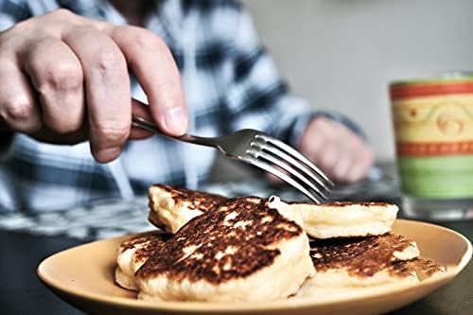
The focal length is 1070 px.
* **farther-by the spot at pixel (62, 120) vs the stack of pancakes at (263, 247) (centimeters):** 16.1
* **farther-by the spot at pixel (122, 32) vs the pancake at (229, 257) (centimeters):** 18.7
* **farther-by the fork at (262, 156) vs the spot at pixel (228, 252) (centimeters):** 12.5
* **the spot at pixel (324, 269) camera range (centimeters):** 49.0
